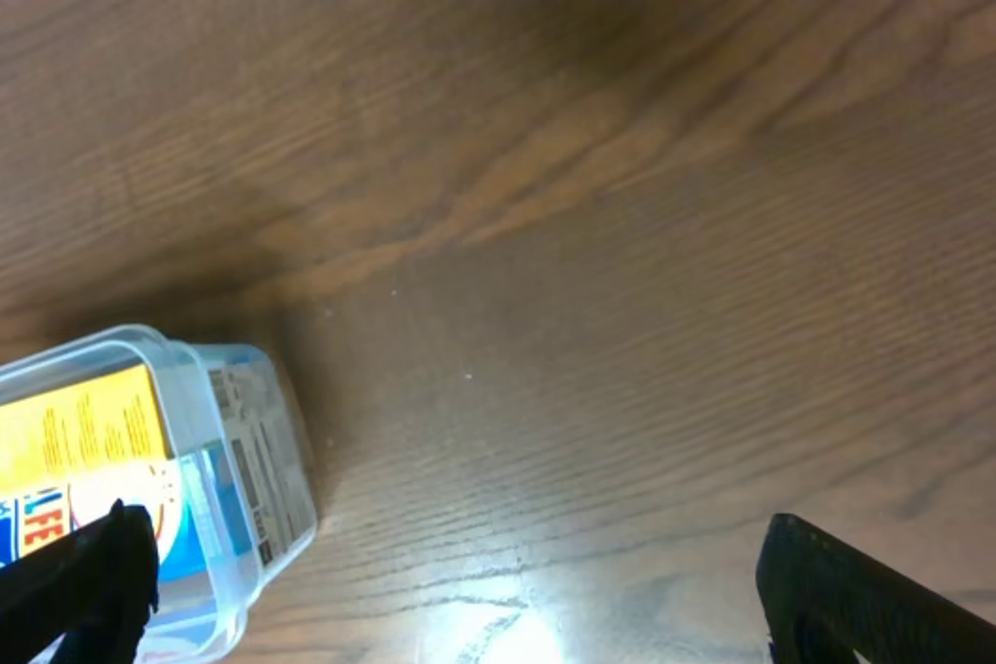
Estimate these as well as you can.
Estimate the left/right move needed to align the gripper with the yellow peppermint box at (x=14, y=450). (Unit: centimeters) Round it. Write numbers in words.
Answer: Nineteen centimetres to the left
Project the fingertip-to-yellow peppermint box vector onto the approach axis: how long is it (centimeters)? Round it. Write numbers in words.
Answer: Fourteen centimetres
